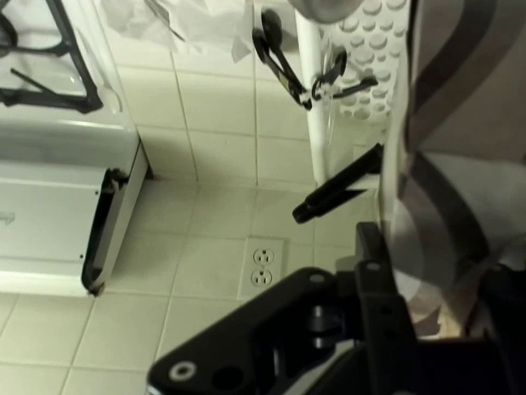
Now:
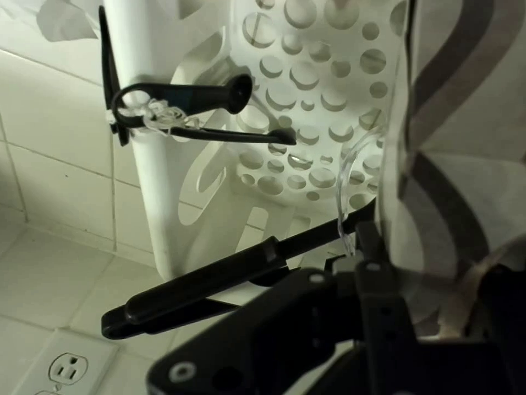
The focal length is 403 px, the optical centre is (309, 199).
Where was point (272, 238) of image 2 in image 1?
[377, 144]
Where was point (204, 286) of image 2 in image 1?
[346, 180]
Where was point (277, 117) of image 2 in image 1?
[363, 70]
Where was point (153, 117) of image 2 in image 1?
[323, 92]
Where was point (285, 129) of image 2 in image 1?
[369, 76]
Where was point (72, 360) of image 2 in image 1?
[264, 252]
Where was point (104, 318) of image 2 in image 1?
[294, 211]
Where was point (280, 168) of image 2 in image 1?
[367, 101]
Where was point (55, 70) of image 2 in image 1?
[221, 77]
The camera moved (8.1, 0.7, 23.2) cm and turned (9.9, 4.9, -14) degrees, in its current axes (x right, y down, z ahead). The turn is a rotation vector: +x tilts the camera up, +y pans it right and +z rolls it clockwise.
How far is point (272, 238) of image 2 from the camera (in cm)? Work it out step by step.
In image 1: (377, 144)
Lens distortion: small
Corrected for the turn = (377, 144) rotated by (-9.9, -4.9, 14) degrees = (345, 227)
Shift in x = 345 - 272 = 73 px
Pixels from centre = 345 - 309 = 36 px
Depth = (focal length · move right - pixels from centre · move ahead) / shift = (403 · 8.1 - 36 · 23.2) / 73 = (3264.3 - 835.2) / 73 = 2429.1 / 73 = 33.3 cm
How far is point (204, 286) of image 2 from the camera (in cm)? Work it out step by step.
In image 1: (346, 180)
Lens distortion: small
Corrected for the turn = (346, 180) rotated by (-9.9, -4.9, 14) degrees = (307, 255)
Shift in x = 307 - 204 = 103 px
Pixels from centre = 307 - 309 = -2 px
Depth = (focal length · move right - pixels from centre · move ahead) / shift = (403 · 8.1 - (-2) · 23.2) / 103 = (3264.3 - (-46.4)) / 103 = 3310.7 / 103 = 32.1 cm
